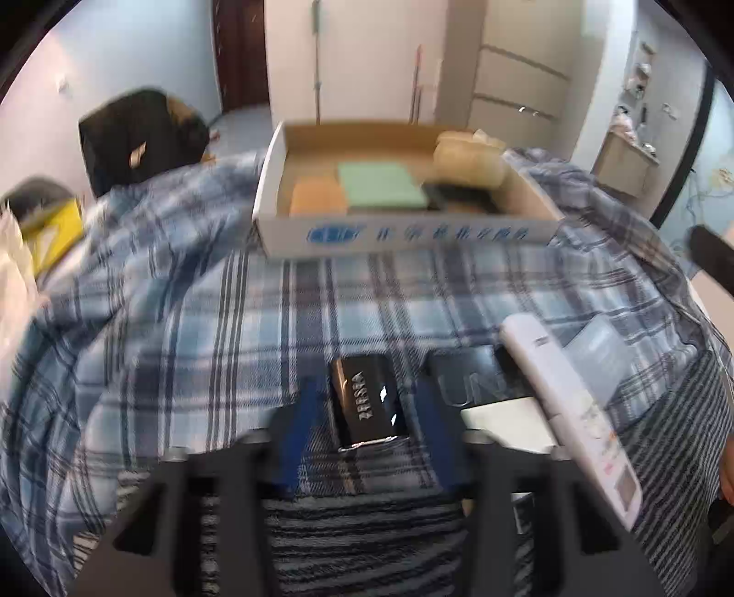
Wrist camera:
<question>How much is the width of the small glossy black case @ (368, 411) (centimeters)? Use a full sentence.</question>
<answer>The small glossy black case @ (368, 411) is approximately 2.6 centimeters in width.</answer>
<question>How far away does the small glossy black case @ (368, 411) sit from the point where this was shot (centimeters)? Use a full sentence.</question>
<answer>The estimated depth of the small glossy black case @ (368, 411) from the camera is 10.1 centimeters.</answer>
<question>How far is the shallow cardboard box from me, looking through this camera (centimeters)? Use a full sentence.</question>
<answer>In this image, the depth of the shallow cardboard box is roughly 27.9 centimeters.</answer>
